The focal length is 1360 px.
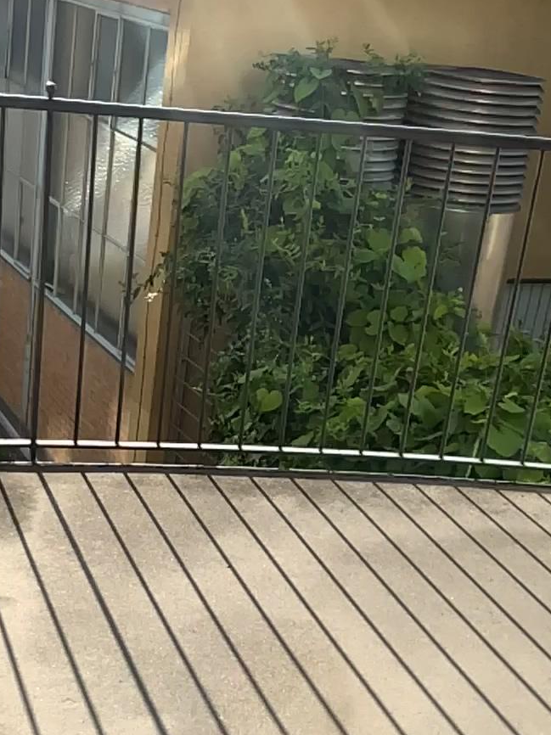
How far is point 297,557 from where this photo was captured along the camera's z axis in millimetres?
3543

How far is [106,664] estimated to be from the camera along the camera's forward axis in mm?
2864

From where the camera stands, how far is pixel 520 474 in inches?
171

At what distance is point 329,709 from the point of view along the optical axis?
111 inches

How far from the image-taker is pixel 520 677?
3.09 meters
